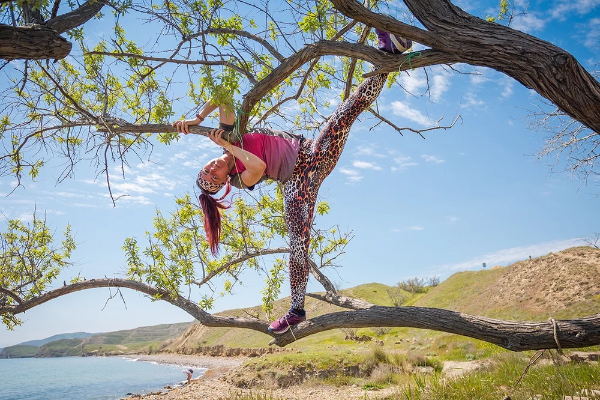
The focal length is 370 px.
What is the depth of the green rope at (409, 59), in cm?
296.7
